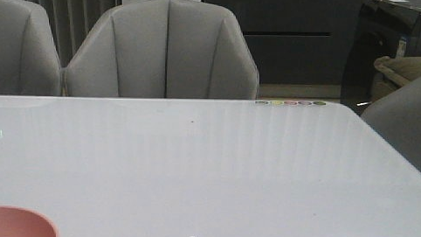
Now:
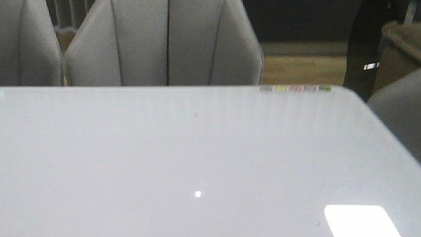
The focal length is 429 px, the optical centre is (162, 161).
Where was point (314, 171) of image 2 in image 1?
[310, 170]
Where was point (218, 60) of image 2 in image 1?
[215, 80]
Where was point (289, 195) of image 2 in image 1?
[284, 189]
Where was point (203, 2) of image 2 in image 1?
[201, 24]
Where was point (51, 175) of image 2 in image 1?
[44, 167]
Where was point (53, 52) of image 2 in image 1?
[54, 68]
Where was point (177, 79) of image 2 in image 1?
[174, 96]
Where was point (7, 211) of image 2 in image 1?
out of view
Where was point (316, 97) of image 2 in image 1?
[311, 109]
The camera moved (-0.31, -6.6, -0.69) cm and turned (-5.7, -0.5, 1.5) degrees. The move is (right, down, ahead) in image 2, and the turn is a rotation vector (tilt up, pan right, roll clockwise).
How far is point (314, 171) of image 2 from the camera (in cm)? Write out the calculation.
Same point in image 1: (310, 170)
Lens distortion: small
With the camera's turn undone = (310, 170) rotated by (5.7, 0.5, -1.5) degrees = (314, 123)
Disparity in y = 123 - 171 = -48 px
Pixels from centre = 123 - 161 = -38 px
Depth = (focal length * move down - pixels from centre * move ahead) / disparity = (429 * (-6.6) - (-38) * (-0.69)) / (-48) = (-2831.4 - 26.22) / (-48) = -2857.62 / (-48) = 59.5 cm
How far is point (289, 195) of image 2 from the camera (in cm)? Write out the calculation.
Same point in image 1: (284, 189)
Lens distortion: small
With the camera's turn undone = (284, 189) rotated by (5.7, 0.5, -1.5) degrees = (288, 143)
Disparity in y = 143 - 195 = -52 px
Pixels from centre = 143 - 161 = -18 px
Depth = (focal length * move down - pixels from centre * move ahead) / disparity = (429 * (-6.6) - (-18) * (-0.69)) / (-52) = (-2831.4 - 12.42) / (-52) = -2843.82 / (-52) = 54.7 cm
